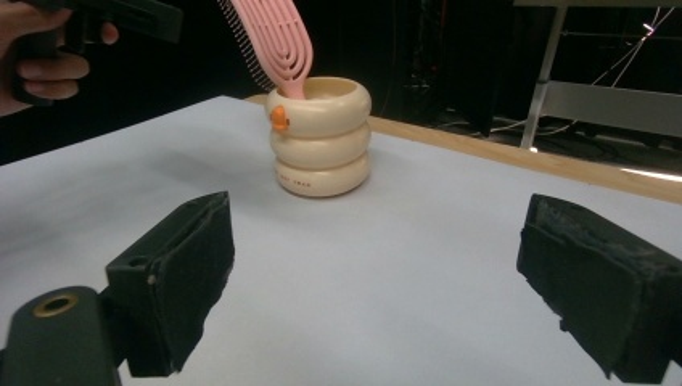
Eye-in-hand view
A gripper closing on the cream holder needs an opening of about 9.4 centimeters.
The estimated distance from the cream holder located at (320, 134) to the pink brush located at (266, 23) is 11.5 centimeters.
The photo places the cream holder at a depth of 31.0 centimeters.
